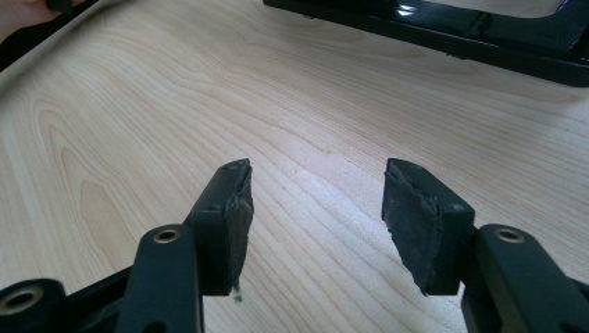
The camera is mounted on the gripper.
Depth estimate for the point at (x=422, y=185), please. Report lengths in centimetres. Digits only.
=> 8.0
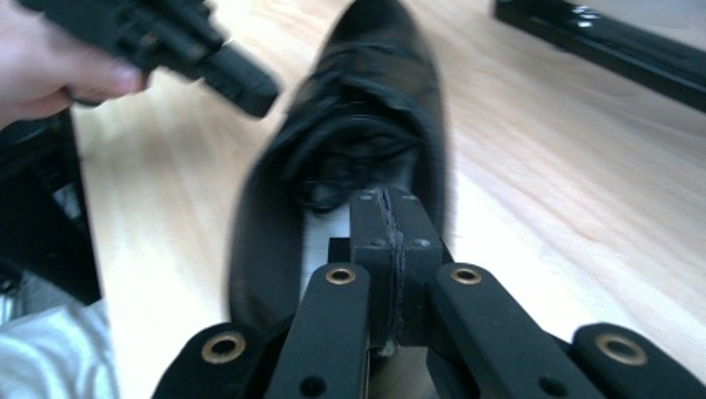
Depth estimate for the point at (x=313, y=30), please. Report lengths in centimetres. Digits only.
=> 34.3
